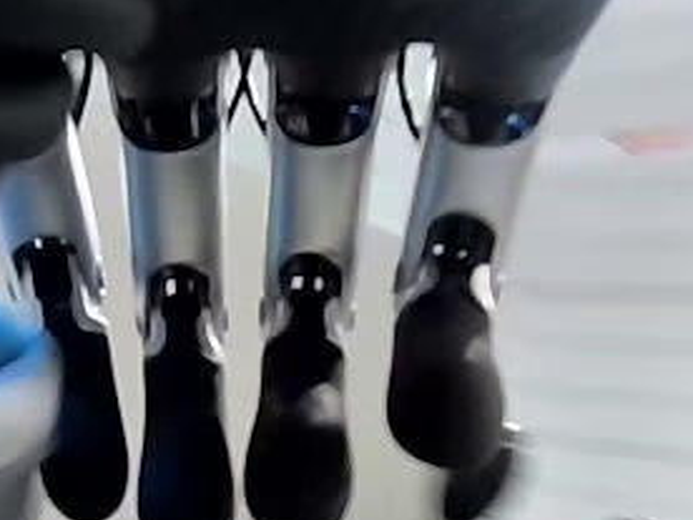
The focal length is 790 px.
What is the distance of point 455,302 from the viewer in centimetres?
12.4

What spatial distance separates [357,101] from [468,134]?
0.016 metres

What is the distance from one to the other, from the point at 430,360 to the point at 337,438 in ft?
0.061

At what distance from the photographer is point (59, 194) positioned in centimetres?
12.3

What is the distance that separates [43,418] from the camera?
0.325 ft

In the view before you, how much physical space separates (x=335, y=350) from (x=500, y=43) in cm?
5.6

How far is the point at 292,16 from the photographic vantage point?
75 millimetres

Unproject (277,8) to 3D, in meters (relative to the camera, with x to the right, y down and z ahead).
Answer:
(-0.006, -0.021, 0.074)

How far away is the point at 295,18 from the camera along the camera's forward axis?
0.248ft

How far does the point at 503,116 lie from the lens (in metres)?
0.112

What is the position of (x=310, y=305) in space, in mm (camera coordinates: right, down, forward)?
(-6, 7, 128)

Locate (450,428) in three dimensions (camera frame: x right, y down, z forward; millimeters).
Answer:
(15, 25, 118)

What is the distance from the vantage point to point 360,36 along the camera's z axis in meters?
0.079

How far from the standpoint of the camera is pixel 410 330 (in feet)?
0.408

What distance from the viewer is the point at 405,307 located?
0.417 ft
